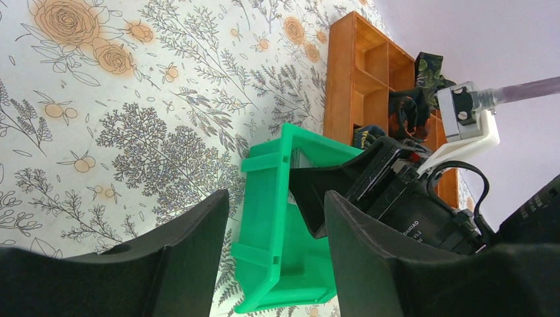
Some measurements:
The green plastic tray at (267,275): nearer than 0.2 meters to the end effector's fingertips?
yep
